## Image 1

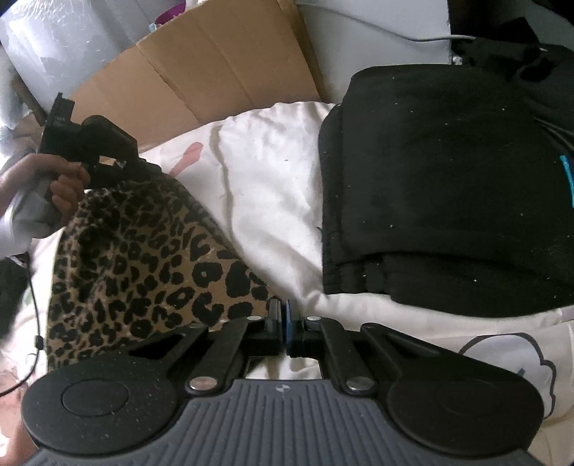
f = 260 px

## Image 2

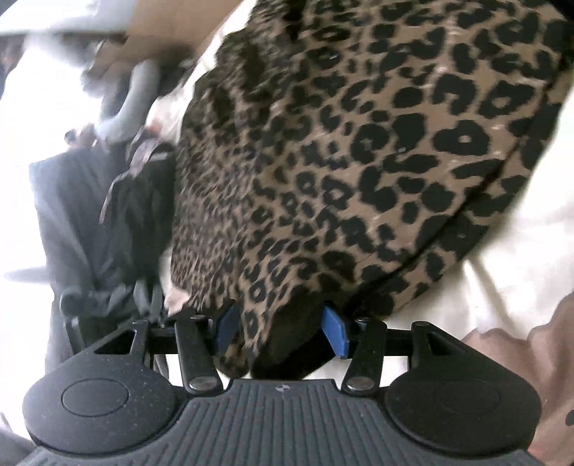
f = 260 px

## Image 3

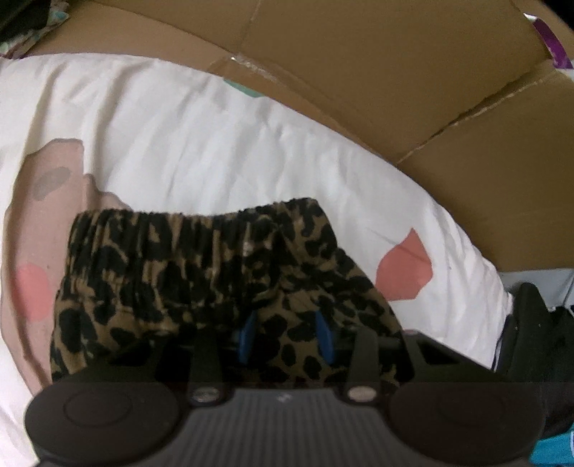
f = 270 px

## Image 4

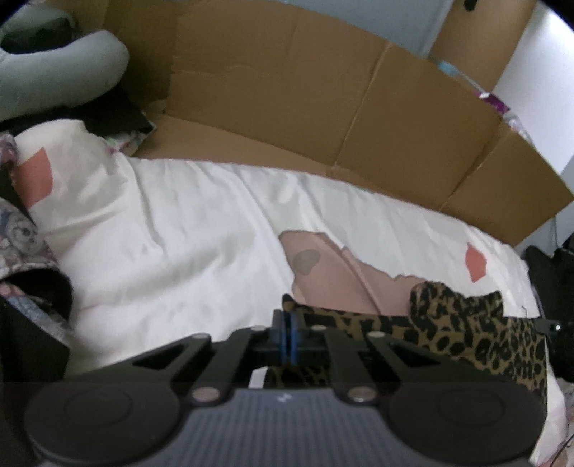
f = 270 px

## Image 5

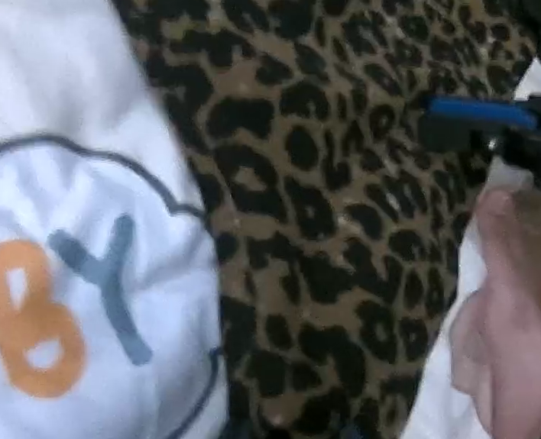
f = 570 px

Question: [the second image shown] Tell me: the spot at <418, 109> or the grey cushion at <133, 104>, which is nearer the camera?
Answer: The closer one is the spot at <418, 109>.

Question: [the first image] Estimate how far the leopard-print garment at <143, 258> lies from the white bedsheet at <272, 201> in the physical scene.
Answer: My estimate is 5.8 inches.

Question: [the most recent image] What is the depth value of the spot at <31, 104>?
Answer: Approximately 6.2 inches.

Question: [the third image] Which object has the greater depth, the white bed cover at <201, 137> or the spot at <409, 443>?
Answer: It's the white bed cover at <201, 137>.

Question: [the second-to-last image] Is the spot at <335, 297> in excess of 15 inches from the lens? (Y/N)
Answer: N.

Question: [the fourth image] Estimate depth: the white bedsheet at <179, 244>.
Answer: Somewhere near 8.1 inches.

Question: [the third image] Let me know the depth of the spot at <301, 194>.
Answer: Depth: 6.7 inches.

